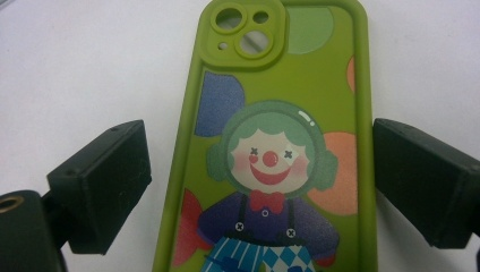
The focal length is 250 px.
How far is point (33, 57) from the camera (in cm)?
13.8
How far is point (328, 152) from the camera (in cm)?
9.4
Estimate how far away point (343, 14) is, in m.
0.113
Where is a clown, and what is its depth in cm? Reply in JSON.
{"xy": [268, 234], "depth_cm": 8.8}
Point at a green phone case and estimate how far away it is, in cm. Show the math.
Location: (268, 210)
Opposite edges: (178, 135), (370, 135)
Apparent size = 370 - 178 = 192 px
Actual size: about 7.4 cm
Depth = focal length * actual size / apparent size = 250 * 7.4 / 192 = 9.6 cm
